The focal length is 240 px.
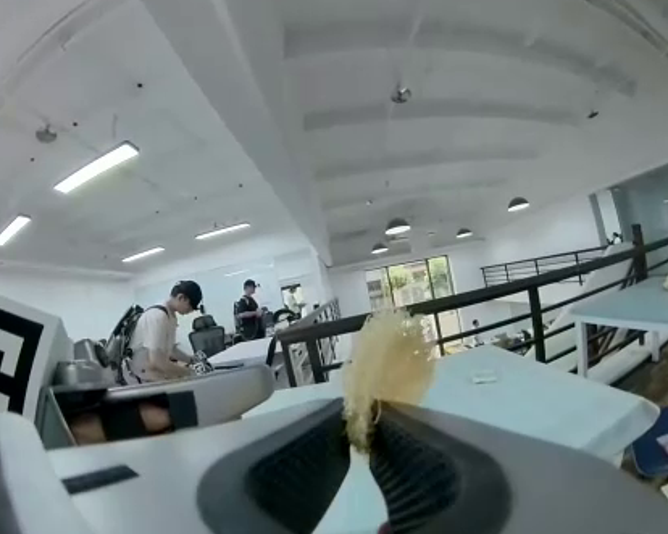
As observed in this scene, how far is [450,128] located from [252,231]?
184.89 inches

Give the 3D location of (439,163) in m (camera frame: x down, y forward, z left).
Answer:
(-2.262, 4.758, -2.217)

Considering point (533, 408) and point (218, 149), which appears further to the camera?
point (218, 149)

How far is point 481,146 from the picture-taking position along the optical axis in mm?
4183

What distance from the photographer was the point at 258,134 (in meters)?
1.349

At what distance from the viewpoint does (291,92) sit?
8.843ft

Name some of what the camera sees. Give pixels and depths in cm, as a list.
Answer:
- table [549, 399]: 44.7 cm

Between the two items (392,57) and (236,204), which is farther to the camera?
(236,204)

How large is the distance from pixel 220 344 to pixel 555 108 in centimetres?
667.9

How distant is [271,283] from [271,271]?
26.2 cm

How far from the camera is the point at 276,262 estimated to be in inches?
227.20

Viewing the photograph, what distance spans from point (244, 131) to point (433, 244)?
615.9 centimetres

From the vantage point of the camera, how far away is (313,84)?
262.0 centimetres

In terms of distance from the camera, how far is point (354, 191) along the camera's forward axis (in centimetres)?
550.7

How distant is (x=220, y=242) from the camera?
18.533ft

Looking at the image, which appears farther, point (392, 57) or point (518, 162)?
point (518, 162)

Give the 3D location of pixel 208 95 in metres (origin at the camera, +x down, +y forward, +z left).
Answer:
(-0.773, 0.947, 0.580)

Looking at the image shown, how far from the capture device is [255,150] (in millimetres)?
1494
